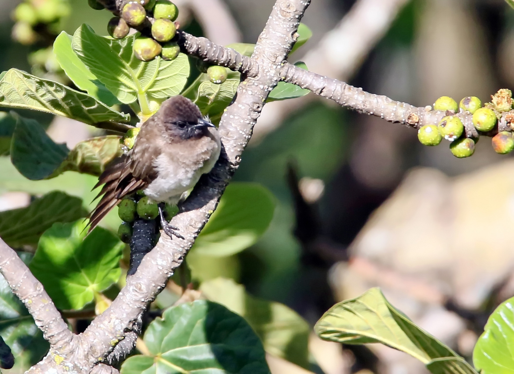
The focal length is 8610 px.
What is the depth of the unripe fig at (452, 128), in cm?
695.5
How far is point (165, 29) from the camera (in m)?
6.91
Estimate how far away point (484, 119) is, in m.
6.95
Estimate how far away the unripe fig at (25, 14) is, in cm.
725.9
